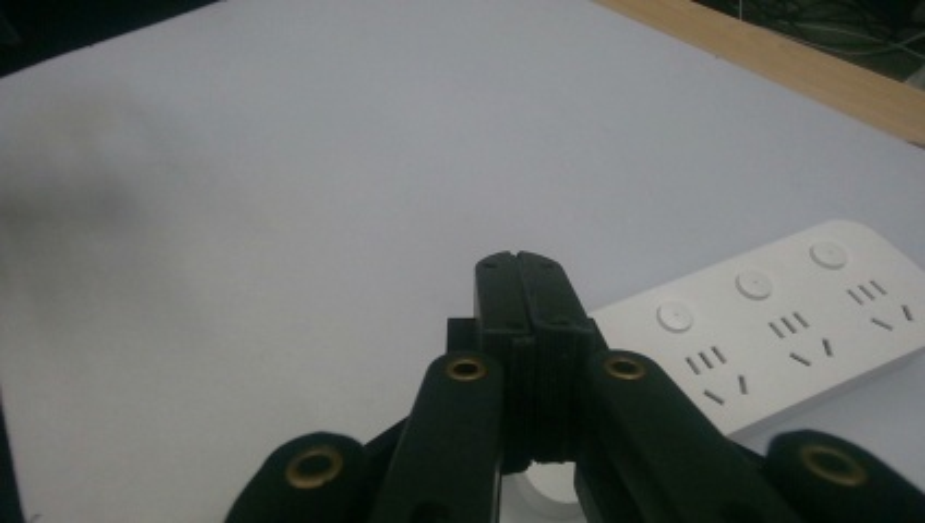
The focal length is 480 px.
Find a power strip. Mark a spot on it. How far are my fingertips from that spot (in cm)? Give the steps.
Where the fingertips would meet: at (499, 288), depth: about 11.2 cm
Power strip: at (779, 325), depth: about 20.0 cm
Ahead = object depth - fingertip depth = 20.0 - 11.2 = 8.8 cm
Right of the fingertips: about 12.7 cm
Down from the fingertips: about 2.1 cm
Straight-line distance = sqrt(ahead^2 + right^2 + down^2) = sqrt(8.8^2 + 12.7^2 + 2.1^2) = 15.6 cm
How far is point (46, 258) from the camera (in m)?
0.29
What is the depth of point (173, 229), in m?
0.30
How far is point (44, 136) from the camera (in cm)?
35.8
